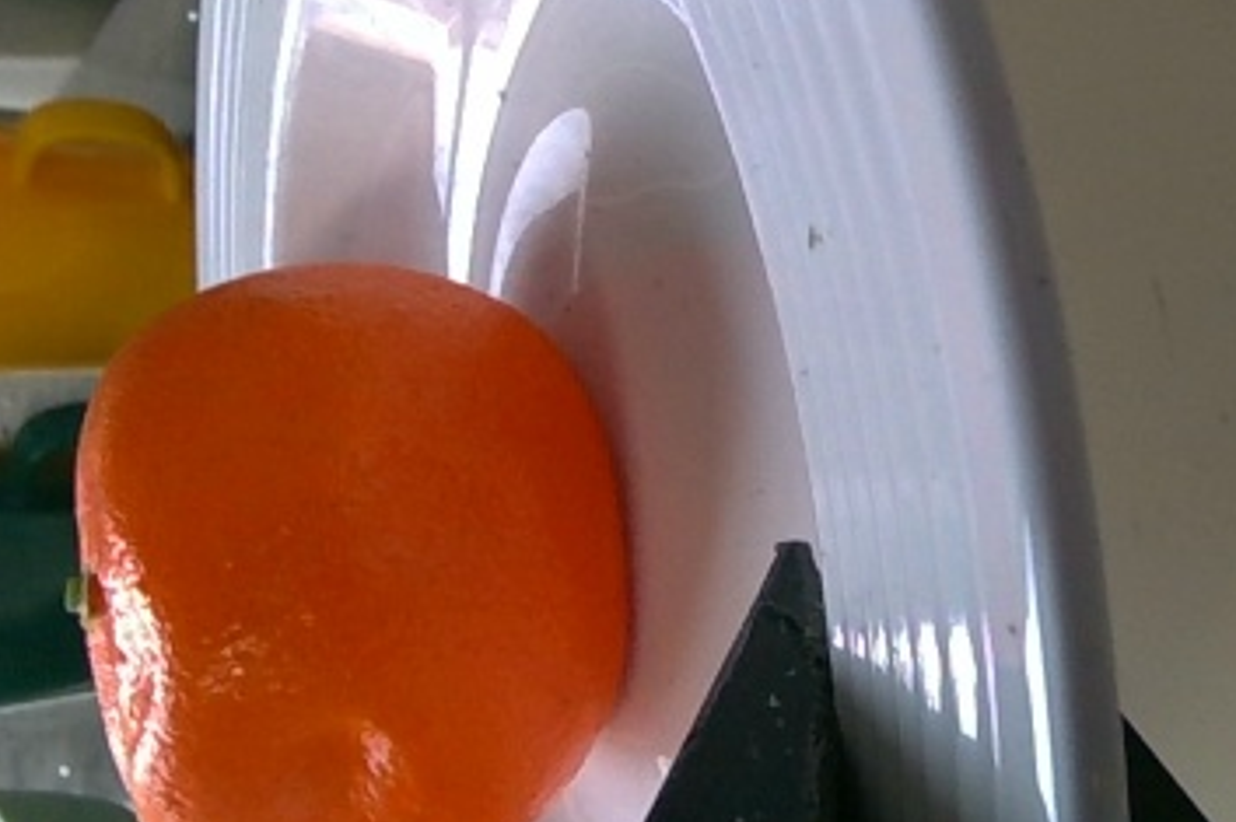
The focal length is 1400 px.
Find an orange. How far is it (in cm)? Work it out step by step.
Location: (355, 533)
Edge pixels: (84, 594), (625, 564)
Apparent size = √((625 − 84)² + (594 − 564)²) = 542 px
Actual size ≈ 5.4 cm
Distance = focal length × actual size / apparent size = 1400 × 5.4 / 542 = 13.9 cm
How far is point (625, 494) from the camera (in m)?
0.154
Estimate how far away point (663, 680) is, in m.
0.151
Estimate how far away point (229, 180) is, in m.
0.214
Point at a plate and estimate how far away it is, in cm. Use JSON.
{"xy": [596, 29], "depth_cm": 15.5}
